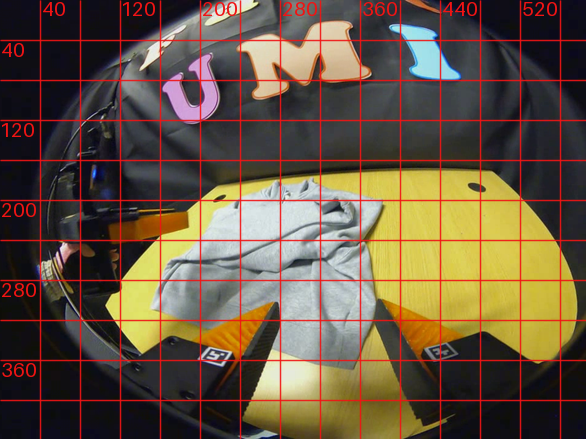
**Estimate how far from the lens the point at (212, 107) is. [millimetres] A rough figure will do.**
547 millimeters

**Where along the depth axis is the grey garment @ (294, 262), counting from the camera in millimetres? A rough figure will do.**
299 millimeters

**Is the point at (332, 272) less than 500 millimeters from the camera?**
yes

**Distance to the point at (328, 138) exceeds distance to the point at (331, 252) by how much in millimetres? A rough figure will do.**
264 millimeters

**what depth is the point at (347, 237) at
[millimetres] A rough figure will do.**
271 millimeters

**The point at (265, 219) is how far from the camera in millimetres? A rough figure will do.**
427 millimeters

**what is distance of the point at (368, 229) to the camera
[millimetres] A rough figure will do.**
305 millimeters

